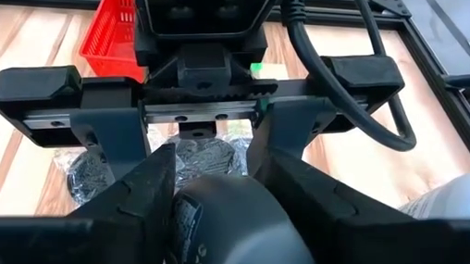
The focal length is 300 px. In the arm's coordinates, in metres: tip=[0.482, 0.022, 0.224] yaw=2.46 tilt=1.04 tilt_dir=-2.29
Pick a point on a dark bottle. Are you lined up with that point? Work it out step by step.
Dark bottle: at (228, 213)
Spot straight below the gripper: below the image
Error right in the image ≈ -0.003 m
Error up in the image ≈ -0.030 m (measured parallel to the ground, though from here the point appears above the landing spot)
Image right, in the arm's axes = (cos(yaw), sin(yaw)) = (cos(2.46), sin(2.46)) = (-0.777, 0.630)
Image up, in the arm's axes = (-sin(yaw), cos(yaw)) = (-0.630, -0.777)
Move = error right × image right + error up × image up = -0.003 × (-0.777, 0.630) + (-0.030) × (-0.630, -0.777) = (0.021, 0.021) m
New position = tip + move = (0.482, 0.022) + (0.021, 0.021) = (0.503, 0.043) m
Length of the move = √(0.021² + 0.021²) = 0.030 m
Lined up (within 0.02 m)? 0.030 ≥ 0.02, so no
